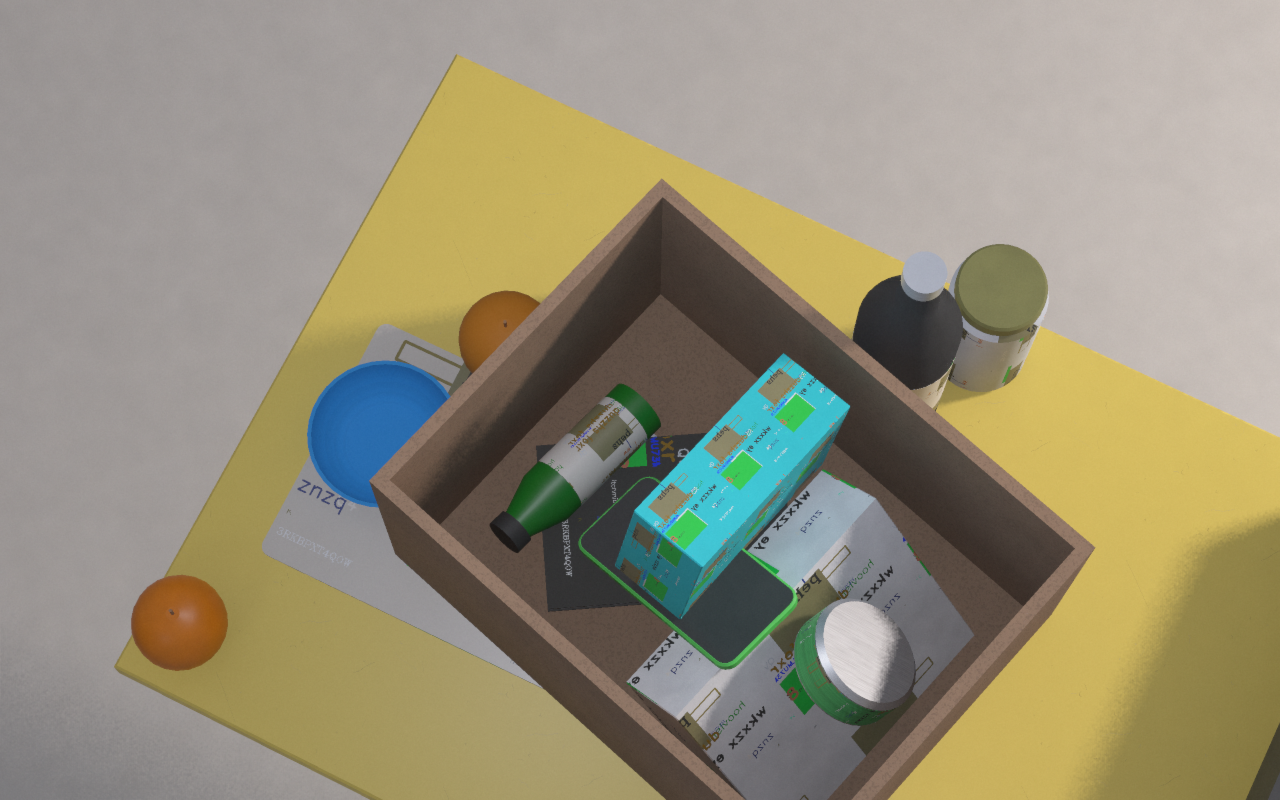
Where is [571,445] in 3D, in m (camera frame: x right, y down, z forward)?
(-0.050, 0.033, 2.098)

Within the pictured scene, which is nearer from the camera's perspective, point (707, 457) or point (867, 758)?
point (707, 457)

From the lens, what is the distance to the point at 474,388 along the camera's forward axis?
1985 mm

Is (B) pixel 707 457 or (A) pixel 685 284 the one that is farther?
(A) pixel 685 284

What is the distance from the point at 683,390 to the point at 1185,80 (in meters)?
0.989

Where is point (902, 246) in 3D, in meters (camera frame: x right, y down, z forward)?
(0.269, -0.157, 2.926)

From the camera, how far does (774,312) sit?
2.044 meters

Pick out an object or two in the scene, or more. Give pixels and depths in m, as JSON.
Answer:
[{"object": "can", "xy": [854, 662], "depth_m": 1.970}, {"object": "bottle", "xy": [577, 466], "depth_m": 2.091}]

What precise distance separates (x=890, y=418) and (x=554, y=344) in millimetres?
249

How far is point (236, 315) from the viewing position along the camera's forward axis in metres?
2.905

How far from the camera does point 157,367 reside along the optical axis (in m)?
2.890

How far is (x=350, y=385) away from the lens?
86.40 inches

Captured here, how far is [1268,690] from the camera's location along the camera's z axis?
2.150 m

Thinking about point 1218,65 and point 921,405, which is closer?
point 921,405

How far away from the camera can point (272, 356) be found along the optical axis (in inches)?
113.90

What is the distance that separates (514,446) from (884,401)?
0.327 m

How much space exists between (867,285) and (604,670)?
36.9 centimetres

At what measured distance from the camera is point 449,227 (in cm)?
225.5
